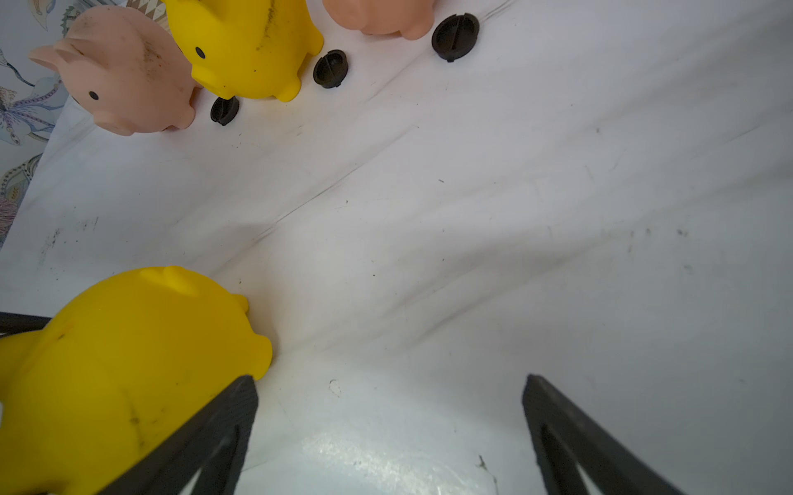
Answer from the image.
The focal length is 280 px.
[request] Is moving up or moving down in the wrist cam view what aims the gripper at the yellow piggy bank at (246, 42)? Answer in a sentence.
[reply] In the wrist camera image, pointing straight at the yellow piggy bank at (246, 42) requires the gripper to move up.
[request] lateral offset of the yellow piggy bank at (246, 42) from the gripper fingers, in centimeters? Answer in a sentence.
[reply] The TCP must translate sideways to align with the yellow piggy bank at (246, 42), by 10.7 centimetres to the left.
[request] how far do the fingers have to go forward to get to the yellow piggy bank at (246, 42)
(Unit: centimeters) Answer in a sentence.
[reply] Along where the gripper points, the separation between its tips and the yellow piggy bank at (246, 42) is 18.2 centimetres.
